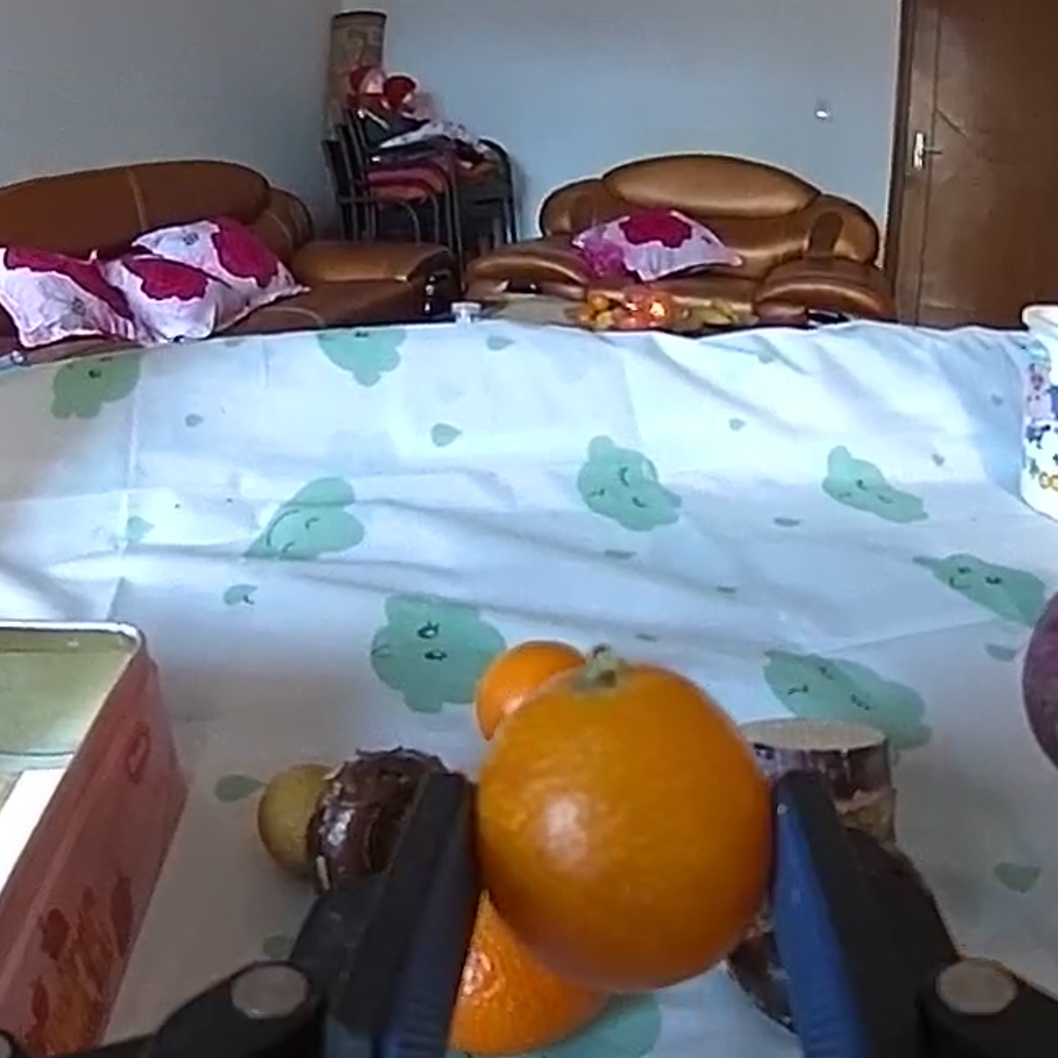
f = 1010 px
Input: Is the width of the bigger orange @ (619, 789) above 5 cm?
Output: no
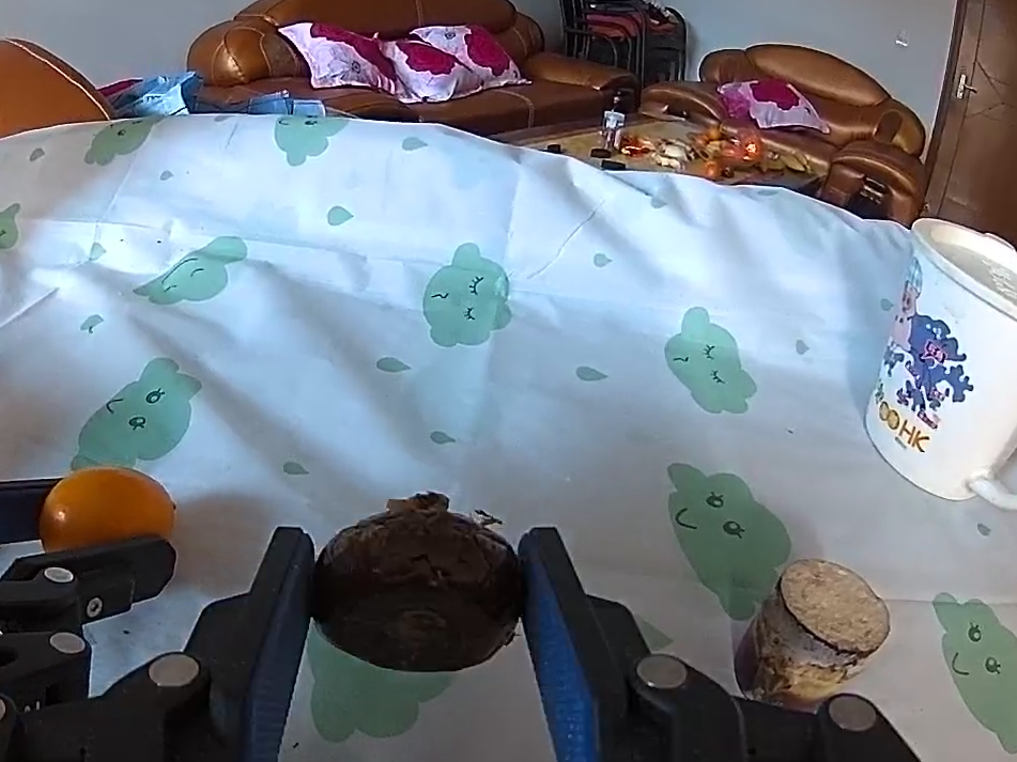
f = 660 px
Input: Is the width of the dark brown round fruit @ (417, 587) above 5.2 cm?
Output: no
